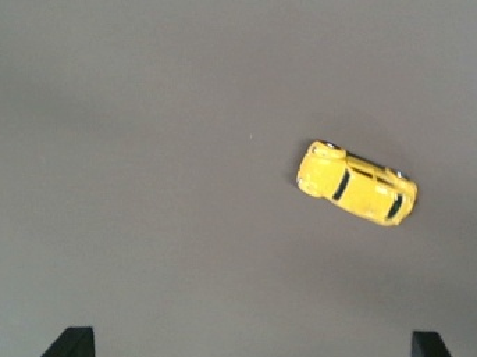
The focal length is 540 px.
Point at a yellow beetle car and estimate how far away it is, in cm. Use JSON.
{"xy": [377, 193], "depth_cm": 44.8}
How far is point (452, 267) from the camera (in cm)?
49.9
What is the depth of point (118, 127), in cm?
48.6
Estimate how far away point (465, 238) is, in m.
0.49
